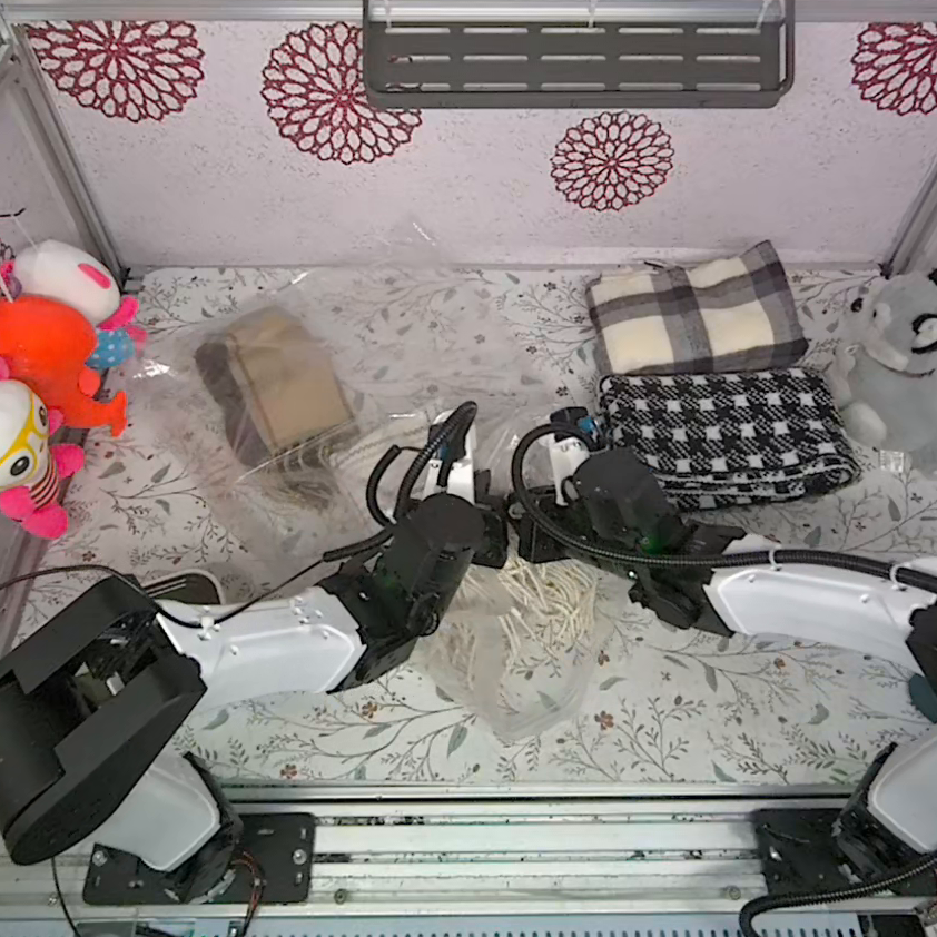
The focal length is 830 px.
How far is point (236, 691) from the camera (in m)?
0.534
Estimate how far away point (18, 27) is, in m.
0.957
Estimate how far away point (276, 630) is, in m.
0.559
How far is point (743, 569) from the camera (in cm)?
61.7
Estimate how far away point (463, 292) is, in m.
1.213
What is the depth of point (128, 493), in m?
1.001
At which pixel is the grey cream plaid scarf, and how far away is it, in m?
(738, 308), 1.093 m
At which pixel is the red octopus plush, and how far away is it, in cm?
(50, 352), 91.0 cm
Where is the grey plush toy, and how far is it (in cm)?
(891, 374), 96.2 cm
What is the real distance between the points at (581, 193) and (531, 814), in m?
0.783
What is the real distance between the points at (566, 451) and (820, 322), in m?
0.565
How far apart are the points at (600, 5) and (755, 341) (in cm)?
46.3
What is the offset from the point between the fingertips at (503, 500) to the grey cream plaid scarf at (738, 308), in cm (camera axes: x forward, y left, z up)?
21.2, -31.8, 21.4
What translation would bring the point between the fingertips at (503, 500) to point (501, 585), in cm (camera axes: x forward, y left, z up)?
-5.0, 0.4, -7.7
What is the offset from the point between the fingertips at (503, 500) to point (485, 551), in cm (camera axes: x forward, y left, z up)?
-9.9, 2.1, -3.0
